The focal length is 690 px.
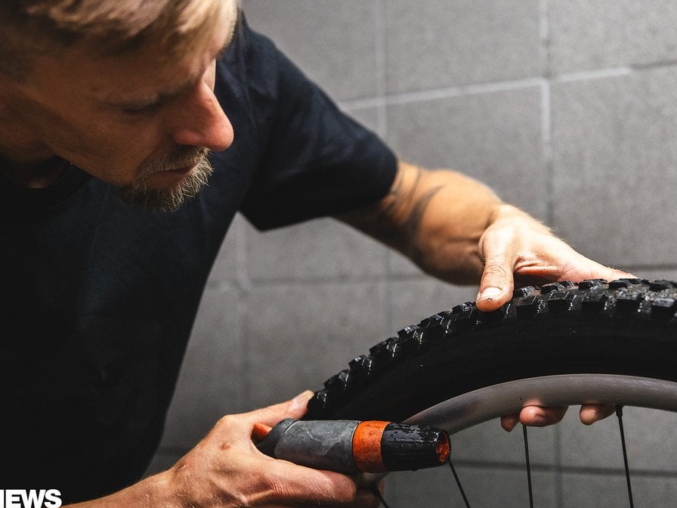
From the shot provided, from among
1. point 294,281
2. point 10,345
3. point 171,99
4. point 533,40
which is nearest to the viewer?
point 171,99

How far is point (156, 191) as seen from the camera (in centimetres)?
69

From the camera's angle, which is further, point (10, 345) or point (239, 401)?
point (239, 401)

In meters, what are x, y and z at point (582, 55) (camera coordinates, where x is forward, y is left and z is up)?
(1.27, -0.45, 0.36)

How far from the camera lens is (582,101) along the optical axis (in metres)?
1.27

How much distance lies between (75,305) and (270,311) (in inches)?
31.9

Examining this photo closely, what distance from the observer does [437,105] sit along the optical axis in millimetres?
1394

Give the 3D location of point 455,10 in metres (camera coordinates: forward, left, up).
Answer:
(1.37, -0.23, 0.48)

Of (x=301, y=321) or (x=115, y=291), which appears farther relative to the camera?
(x=301, y=321)

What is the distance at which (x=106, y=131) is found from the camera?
62 centimetres

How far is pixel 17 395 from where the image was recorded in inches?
29.4

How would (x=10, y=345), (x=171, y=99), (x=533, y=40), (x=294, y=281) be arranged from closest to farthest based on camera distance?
(x=171, y=99)
(x=10, y=345)
(x=533, y=40)
(x=294, y=281)

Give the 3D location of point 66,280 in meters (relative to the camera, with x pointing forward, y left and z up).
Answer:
(0.76, 0.30, -0.03)

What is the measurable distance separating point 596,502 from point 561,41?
849mm

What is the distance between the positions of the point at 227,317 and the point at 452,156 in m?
0.63

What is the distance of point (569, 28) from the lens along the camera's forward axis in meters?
1.28

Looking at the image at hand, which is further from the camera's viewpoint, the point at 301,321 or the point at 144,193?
the point at 301,321

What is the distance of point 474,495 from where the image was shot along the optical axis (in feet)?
4.47

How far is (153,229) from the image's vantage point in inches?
32.5

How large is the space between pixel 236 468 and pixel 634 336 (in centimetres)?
30

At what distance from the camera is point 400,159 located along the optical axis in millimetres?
1412

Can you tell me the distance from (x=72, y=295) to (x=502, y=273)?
1.55 feet

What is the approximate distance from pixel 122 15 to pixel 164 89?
7 cm
